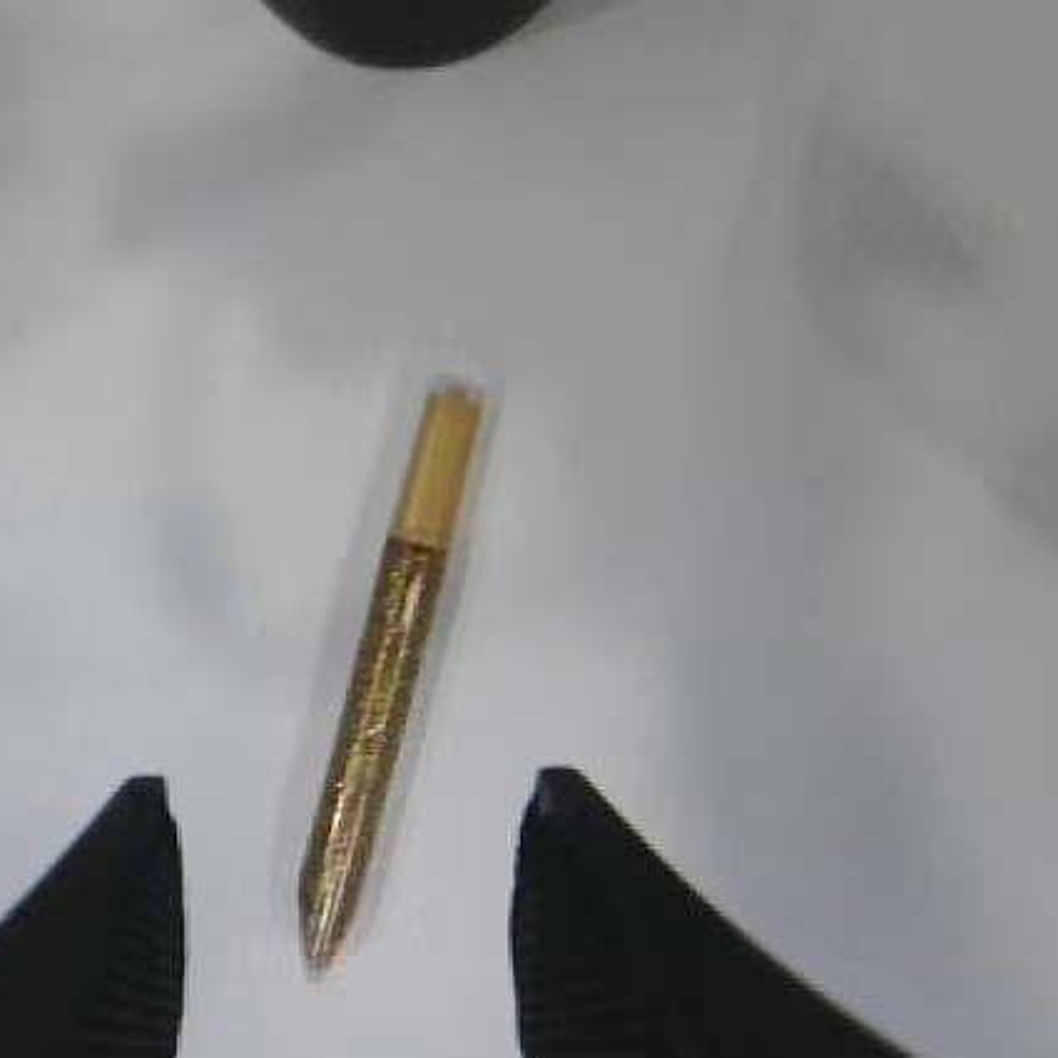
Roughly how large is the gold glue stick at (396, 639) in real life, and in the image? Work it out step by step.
Actual size ≈ 12.9 cm
Edges: (312, 967), (460, 390)
Size in pixels = √((460 − 312)² + (967 − 390)²) = 596 px
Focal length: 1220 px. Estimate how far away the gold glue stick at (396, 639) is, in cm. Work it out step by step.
Distance = focal length × actual size ÷ size in pixels = 1220 × 12.9 ÷ 596 = 26.4 cm
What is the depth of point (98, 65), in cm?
27.2
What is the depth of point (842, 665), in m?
0.26
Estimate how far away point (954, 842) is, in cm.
26.3
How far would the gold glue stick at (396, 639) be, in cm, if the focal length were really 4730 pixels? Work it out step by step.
Distance = focal length × actual size ÷ size in pixels = 4730 × 12.9 ÷ 596 = 102.4 cm
